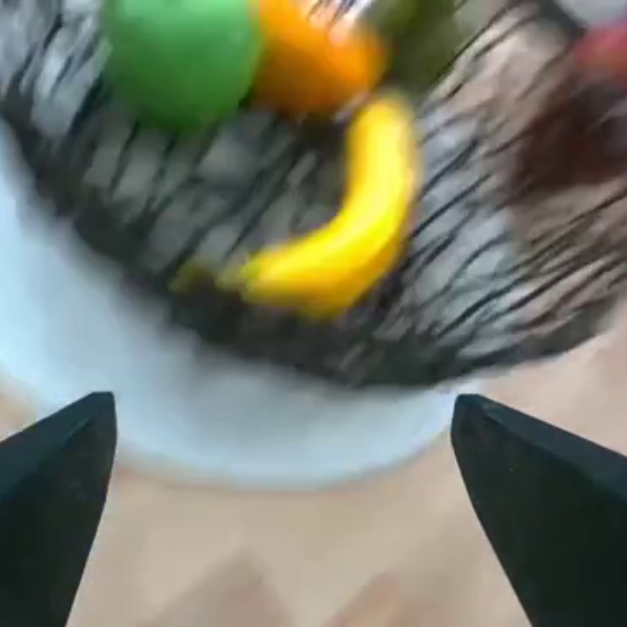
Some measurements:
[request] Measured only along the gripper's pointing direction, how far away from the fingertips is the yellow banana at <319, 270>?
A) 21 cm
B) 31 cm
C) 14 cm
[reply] C
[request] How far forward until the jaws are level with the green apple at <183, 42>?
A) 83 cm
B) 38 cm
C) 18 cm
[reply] C
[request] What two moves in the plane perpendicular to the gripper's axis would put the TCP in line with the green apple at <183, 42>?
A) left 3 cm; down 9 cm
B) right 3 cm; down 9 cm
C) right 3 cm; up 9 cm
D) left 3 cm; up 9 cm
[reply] D
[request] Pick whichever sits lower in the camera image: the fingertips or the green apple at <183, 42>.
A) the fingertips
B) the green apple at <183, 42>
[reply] A
